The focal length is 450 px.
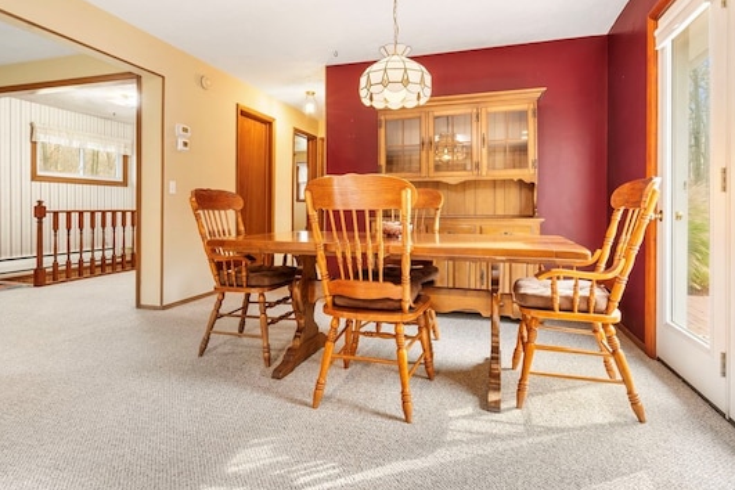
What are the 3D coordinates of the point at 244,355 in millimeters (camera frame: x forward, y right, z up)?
(2589, -724, -645)

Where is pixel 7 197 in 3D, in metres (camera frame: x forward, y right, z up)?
(5.96, -4.99, 0.66)

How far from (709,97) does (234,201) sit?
101 inches

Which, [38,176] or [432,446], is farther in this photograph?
[38,176]

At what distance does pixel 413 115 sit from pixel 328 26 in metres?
1.01

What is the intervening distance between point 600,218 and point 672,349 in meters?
1.68

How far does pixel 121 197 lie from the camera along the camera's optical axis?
7792mm

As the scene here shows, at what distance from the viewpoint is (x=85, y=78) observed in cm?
399

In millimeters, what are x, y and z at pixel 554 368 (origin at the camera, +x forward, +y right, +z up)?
(2418, 989, -657)

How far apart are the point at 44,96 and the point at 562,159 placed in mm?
6604

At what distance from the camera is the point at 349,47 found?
13.2 ft

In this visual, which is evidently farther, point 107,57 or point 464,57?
point 464,57

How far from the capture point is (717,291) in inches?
77.3

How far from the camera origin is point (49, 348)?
105 inches

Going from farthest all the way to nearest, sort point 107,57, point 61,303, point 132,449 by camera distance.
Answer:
point 61,303 → point 107,57 → point 132,449

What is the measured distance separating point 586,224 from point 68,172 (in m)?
7.23

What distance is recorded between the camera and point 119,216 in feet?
24.8

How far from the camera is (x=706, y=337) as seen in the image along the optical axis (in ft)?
7.11

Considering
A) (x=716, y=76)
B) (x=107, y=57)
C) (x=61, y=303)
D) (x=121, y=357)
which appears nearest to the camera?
(x=716, y=76)

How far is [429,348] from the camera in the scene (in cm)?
223

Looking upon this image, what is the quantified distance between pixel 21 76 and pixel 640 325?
5.87 metres

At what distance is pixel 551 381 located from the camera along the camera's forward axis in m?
2.21

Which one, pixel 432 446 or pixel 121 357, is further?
pixel 121 357
